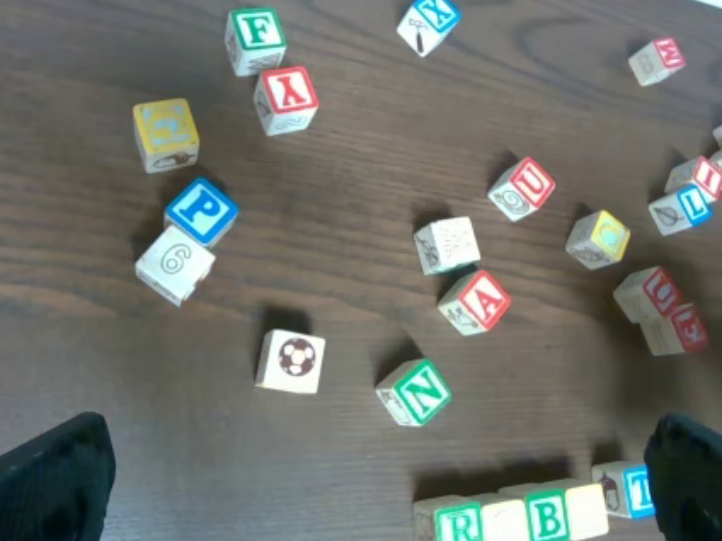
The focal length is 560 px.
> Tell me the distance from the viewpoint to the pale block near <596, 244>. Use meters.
Depth: 0.405m.
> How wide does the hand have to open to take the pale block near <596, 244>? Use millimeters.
roughly 41mm
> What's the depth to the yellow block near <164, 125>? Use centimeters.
Roughly 31.1cm from the viewpoint.
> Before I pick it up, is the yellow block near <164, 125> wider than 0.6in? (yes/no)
yes
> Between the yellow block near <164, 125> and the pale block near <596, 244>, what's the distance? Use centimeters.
~30.4cm
